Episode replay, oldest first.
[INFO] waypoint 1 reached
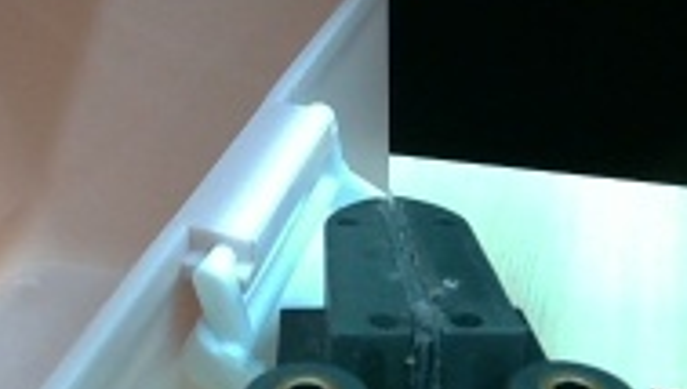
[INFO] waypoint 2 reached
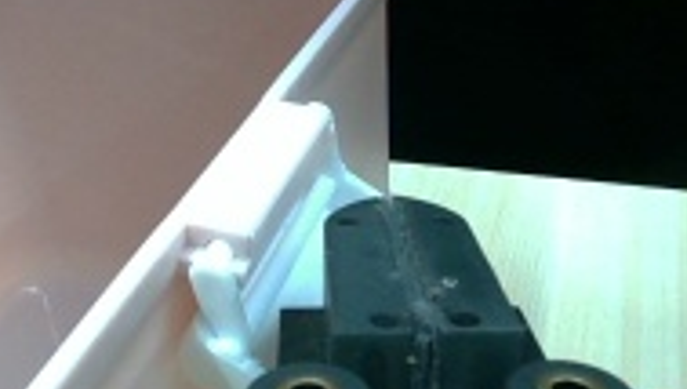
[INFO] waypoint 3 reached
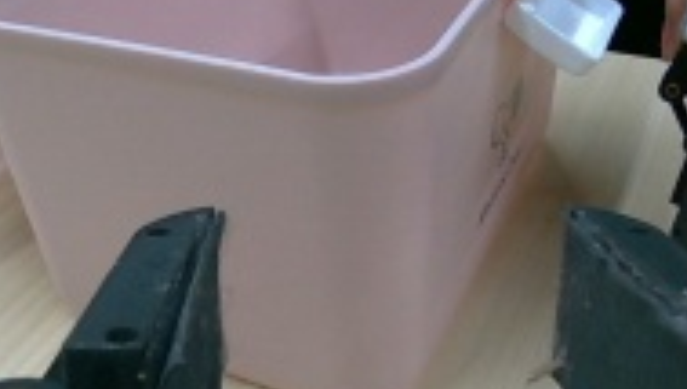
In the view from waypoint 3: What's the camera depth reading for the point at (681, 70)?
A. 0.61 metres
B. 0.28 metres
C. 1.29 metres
B

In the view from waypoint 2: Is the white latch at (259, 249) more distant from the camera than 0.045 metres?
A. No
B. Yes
B

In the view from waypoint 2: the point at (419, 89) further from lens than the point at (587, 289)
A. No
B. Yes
B

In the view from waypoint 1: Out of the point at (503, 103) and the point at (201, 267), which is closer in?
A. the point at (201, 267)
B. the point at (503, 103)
A

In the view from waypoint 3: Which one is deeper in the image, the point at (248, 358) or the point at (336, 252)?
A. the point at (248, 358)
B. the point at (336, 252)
A

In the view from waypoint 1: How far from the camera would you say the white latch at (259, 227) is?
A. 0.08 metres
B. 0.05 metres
A

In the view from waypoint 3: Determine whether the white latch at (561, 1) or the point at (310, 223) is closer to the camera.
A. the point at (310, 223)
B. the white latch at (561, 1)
A

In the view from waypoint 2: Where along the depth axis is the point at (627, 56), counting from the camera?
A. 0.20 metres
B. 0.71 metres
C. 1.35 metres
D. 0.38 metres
B

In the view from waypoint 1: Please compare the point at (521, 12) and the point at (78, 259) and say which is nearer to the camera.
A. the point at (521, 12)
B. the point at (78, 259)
B

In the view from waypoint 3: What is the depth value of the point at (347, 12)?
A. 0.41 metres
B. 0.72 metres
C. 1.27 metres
A

